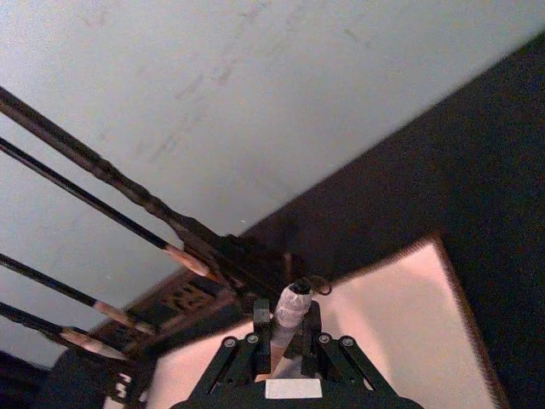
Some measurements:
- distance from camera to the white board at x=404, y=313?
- 23.0 centimeters
